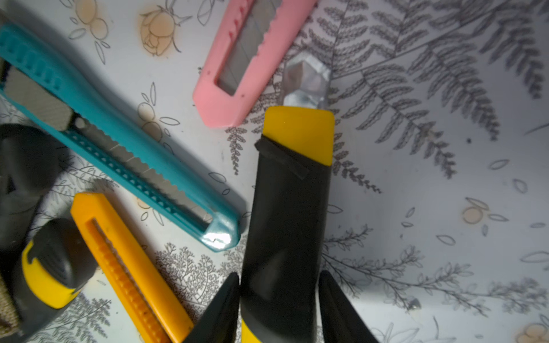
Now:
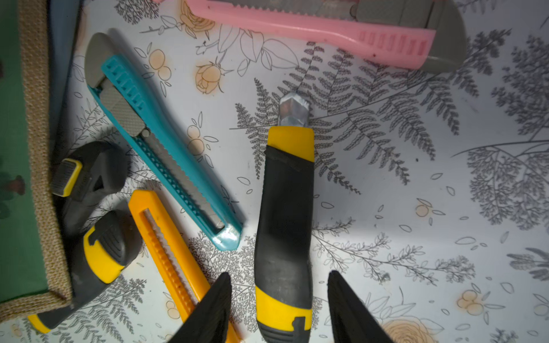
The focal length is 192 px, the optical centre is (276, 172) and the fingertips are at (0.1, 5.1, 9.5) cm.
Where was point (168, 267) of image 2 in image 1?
[129, 289]
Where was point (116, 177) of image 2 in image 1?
[33, 175]
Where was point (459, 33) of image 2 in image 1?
out of view
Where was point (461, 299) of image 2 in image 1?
[523, 335]
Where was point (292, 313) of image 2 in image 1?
out of view
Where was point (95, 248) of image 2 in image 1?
[34, 268]
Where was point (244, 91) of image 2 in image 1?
[209, 48]
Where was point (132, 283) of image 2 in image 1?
[95, 303]
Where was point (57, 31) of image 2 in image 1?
out of view
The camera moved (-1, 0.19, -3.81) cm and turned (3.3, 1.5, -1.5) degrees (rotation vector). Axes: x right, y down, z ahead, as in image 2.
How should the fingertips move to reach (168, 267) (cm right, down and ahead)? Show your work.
In image 1: (129, 289)
Lens distortion: small
With the camera's turn undone = (129, 289) rotated by (-3.3, -1.5, 1.5) degrees = (112, 303)
Shift in x = 112 − 168 = -56 px
Pixels from centre = 112 − 276 = -164 px
Depth = (focal length × move right − pixels from centre × move ahead) / shift = (192 × (-1) − (-164) × (-3.81)) / (-56) = (-192 − 624.84) / (-56) = -816.84 / (-56) = 14.6 cm
Right of the camera ≈ -8.3 cm
Down from the camera ≈ 6.7 cm
From the fingertips = (right, down, depth) − fingertips = (-8.3, 6.7, 14.6) − (0.1, 5.1, 9.5) = (-8.4, 1.6, 5.1) cm
If I closed now, would that point be between the fingertips? no
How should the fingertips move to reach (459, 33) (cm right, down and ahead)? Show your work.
In image 1: out of view, so can't triangulate
Depth ≈ 9.7 cm
Right of the camera ≈ 9.2 cm
Down from the camera ≈ -6.6 cm
From the fingertips = (right, down, depth) − fingertips = (9.2, -6.6, 9.7) − (0.1, 5.1, 9.5) = (9.1, -11.7, 0.2) cm
If I closed now, would that point be between the fingertips? no
